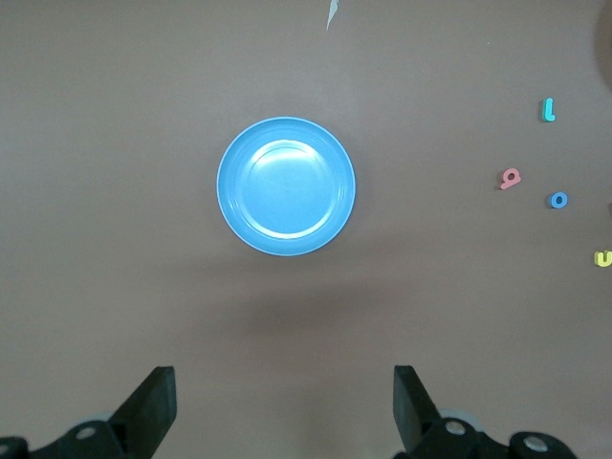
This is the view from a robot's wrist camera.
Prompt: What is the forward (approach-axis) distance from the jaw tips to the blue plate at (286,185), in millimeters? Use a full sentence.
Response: The forward distance from the fingertips along the gripper's axis to the blue plate at (286,185) is 388 millimeters.

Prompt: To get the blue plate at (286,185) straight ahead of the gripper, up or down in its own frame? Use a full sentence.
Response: In the end effector's frame, the vertical direction toward the blue plate at (286,185) is up.

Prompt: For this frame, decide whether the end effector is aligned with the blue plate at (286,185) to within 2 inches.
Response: Nope

